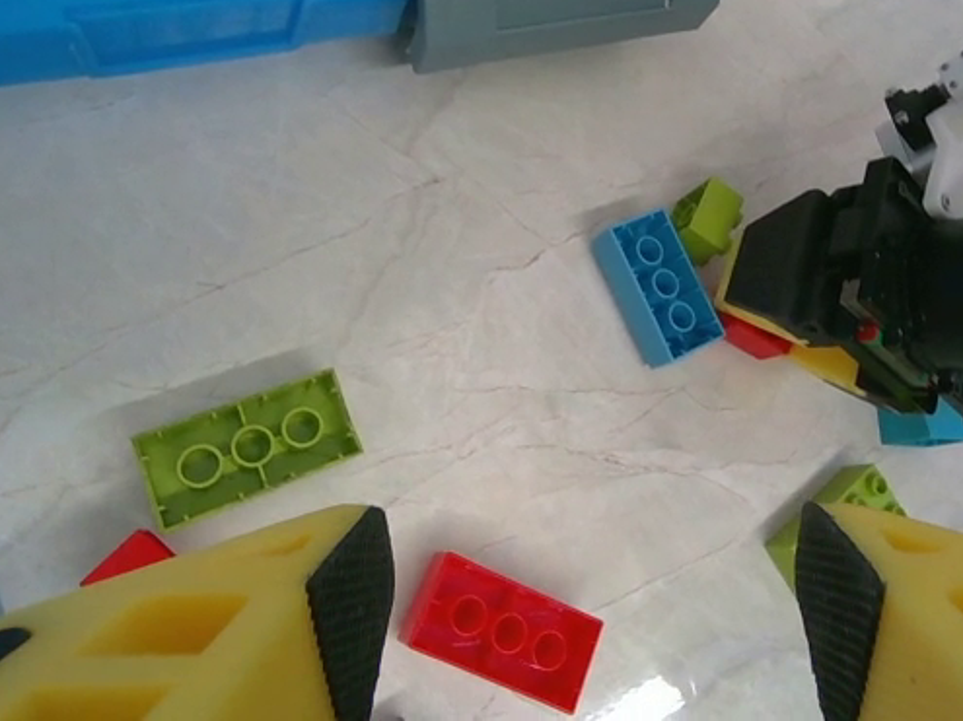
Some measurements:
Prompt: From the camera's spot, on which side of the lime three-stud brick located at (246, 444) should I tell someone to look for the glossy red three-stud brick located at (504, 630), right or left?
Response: right

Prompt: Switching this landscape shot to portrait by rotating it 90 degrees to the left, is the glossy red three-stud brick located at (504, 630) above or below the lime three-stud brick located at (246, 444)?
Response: above

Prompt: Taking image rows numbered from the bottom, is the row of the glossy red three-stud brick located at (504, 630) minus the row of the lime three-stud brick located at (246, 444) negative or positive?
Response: negative

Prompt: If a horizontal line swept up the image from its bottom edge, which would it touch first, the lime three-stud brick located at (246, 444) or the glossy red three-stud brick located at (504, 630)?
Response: the glossy red three-stud brick

